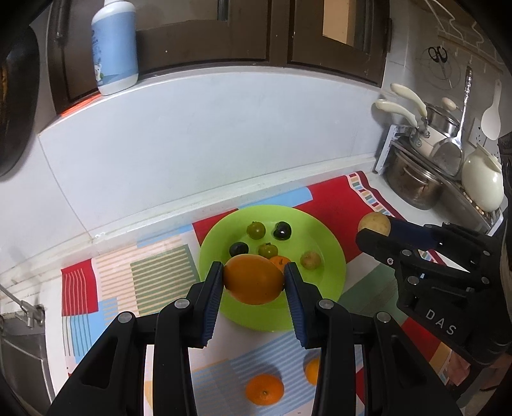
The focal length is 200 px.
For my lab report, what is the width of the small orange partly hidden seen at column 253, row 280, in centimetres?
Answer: ~3.3 cm.
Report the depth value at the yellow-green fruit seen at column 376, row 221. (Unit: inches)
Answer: ~5.1 in.
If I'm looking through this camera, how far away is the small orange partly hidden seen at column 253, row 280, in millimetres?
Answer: ~97 mm.
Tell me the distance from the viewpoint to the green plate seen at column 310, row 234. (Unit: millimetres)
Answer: ~315 mm.
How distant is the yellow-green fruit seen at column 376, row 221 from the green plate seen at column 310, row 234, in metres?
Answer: ~0.187 m.
